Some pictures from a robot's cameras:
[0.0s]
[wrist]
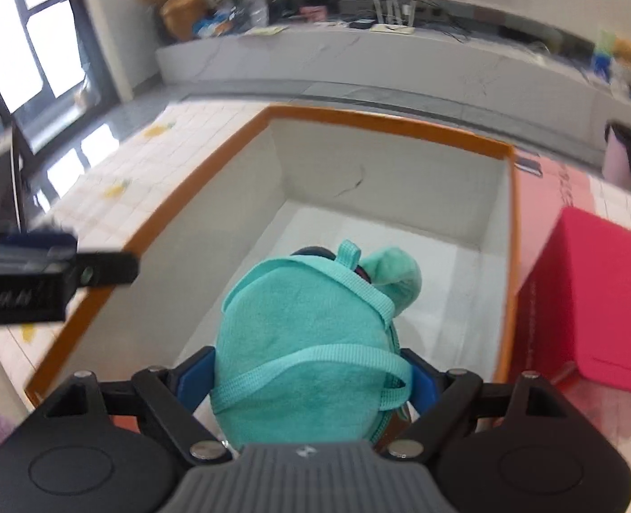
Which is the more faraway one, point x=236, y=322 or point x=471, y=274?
point x=471, y=274
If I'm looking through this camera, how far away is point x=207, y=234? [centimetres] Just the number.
25.0
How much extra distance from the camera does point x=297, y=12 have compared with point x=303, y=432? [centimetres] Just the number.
146.4
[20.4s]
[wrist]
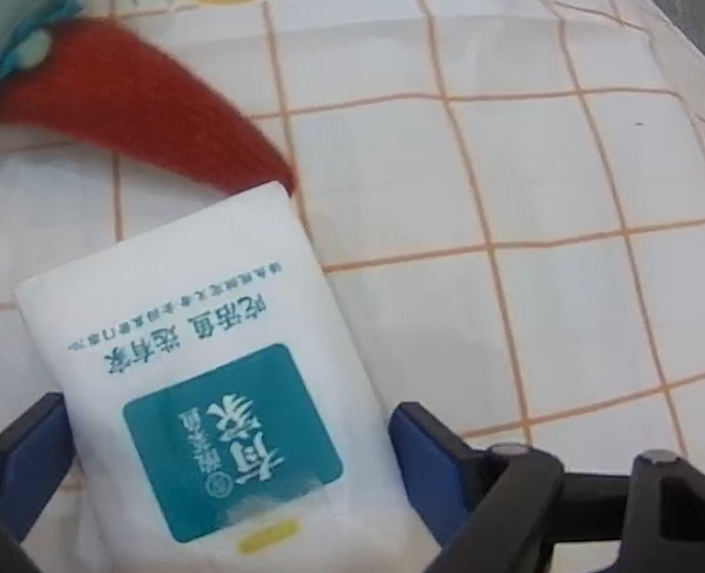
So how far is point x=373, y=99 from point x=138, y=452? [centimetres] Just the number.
12.5
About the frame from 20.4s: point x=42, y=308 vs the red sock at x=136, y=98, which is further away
red sock at x=136, y=98
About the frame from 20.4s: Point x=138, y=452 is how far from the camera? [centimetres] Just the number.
10.9
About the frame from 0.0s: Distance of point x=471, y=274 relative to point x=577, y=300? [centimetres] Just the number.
14.4
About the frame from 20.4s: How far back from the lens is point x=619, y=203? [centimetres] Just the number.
19.9
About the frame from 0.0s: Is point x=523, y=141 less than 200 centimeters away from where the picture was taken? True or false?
True
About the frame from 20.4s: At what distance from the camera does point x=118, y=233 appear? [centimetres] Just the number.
17.0
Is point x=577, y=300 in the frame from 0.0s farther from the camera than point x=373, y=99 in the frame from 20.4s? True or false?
False
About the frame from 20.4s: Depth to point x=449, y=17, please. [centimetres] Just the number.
20.5
